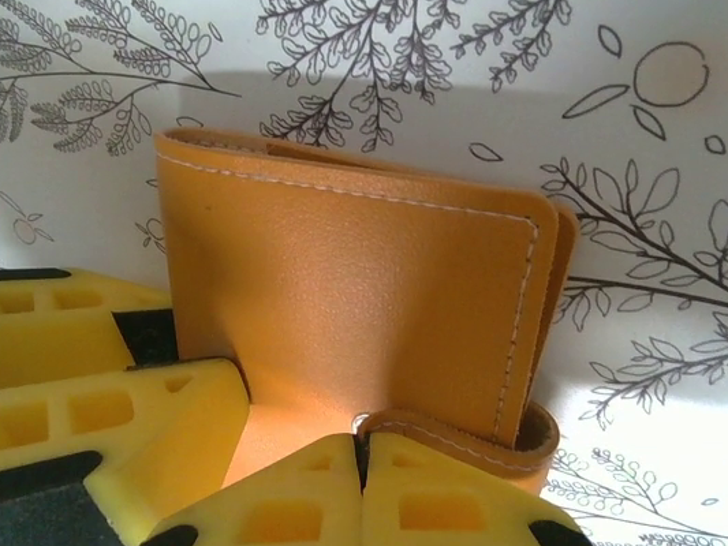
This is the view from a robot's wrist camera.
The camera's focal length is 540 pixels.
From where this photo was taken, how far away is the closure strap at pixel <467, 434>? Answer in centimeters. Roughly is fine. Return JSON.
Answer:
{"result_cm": 9}
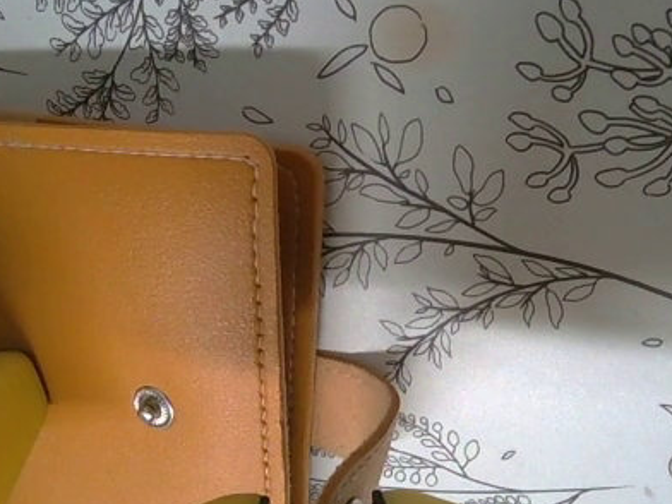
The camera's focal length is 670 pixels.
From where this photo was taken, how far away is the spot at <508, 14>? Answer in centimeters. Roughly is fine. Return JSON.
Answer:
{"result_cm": 10}
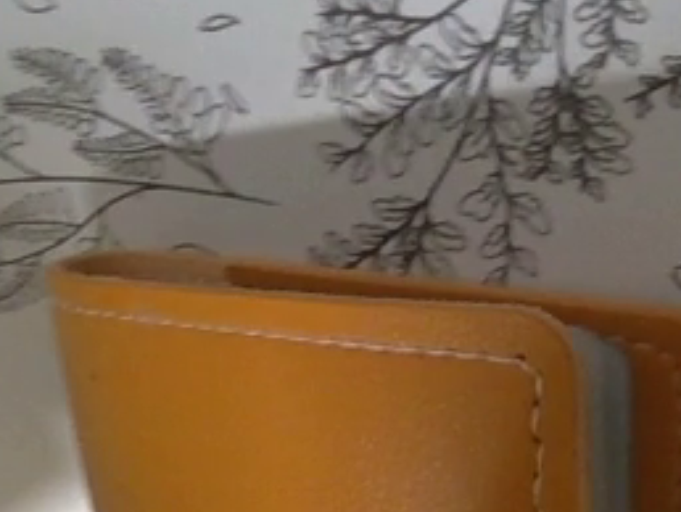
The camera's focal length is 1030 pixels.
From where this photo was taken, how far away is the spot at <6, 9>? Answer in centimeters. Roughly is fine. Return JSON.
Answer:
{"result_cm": 14}
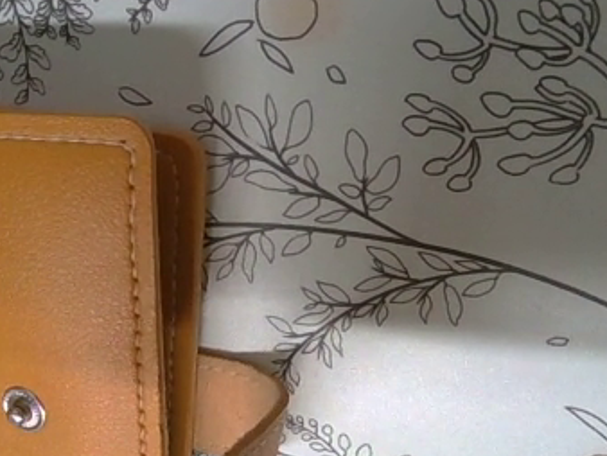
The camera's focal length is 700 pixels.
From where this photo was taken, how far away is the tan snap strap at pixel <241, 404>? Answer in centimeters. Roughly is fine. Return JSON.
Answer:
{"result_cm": 13}
